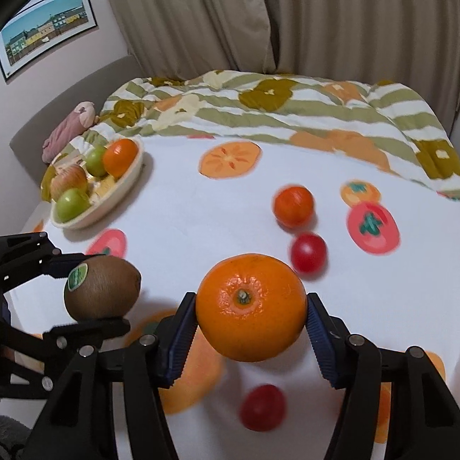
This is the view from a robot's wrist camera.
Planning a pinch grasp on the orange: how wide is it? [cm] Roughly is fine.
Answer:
5 cm.
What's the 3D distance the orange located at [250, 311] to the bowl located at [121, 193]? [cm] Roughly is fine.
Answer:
25 cm.
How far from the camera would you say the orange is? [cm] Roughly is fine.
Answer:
9 cm.
